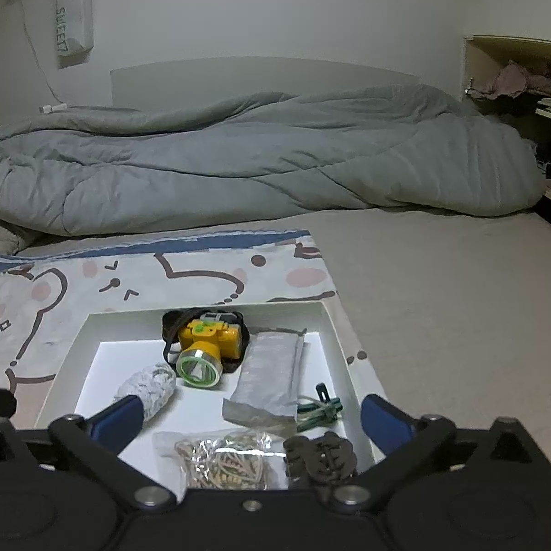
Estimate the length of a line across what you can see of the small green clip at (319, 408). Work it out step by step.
Physical size ≈ 4.5 cm
Edges: (297, 426), (332, 398)
Size in the image = √((332 - 297)² + (426 - 398)²) = 45 px
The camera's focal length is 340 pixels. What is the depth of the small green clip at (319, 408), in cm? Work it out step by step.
Depth = focal length · physical size / size in the image = 340 · 4.5 / 45 = 34.0 cm
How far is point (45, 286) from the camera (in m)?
0.53
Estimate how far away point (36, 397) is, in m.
0.36
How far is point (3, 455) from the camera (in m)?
0.06
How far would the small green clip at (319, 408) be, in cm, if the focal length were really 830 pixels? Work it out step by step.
Depth = focal length · physical size / size in the image = 830 · 4.5 / 45 = 83.0 cm
